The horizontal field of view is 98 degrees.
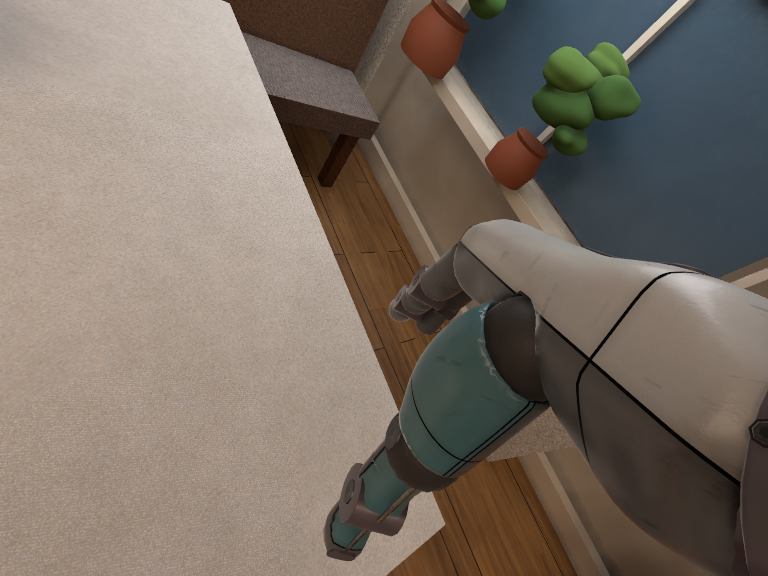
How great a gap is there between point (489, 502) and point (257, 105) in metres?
2.016

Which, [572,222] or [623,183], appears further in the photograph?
[572,222]

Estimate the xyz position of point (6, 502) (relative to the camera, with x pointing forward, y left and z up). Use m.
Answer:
(0.425, 0.476, -0.270)

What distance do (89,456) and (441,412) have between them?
0.617 metres

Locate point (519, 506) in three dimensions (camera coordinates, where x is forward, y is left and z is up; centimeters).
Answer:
(179.0, -71.9, -116.0)

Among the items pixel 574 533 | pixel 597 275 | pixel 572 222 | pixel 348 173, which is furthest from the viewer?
pixel 348 173

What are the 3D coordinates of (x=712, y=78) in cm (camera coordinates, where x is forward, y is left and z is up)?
(108.3, -105.6, 67.3)

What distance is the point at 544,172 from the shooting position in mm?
1514

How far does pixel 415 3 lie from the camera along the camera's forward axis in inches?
80.64

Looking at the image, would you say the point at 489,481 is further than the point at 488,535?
Yes

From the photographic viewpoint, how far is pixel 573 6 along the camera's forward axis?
135.6 centimetres

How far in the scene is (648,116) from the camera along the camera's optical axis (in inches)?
47.86

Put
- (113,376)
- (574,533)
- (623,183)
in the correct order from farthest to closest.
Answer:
(574,533)
(623,183)
(113,376)

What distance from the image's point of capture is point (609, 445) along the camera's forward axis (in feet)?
0.217

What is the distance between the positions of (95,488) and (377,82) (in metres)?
2.654

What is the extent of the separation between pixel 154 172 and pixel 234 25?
2.785 feet

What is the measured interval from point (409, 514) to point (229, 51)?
1.460 metres

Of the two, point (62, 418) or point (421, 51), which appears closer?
point (62, 418)

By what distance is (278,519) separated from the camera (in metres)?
0.562

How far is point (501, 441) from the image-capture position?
0.102 metres

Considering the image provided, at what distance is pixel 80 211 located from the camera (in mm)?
643

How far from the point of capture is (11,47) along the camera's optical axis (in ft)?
2.424

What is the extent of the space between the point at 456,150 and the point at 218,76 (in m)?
1.519
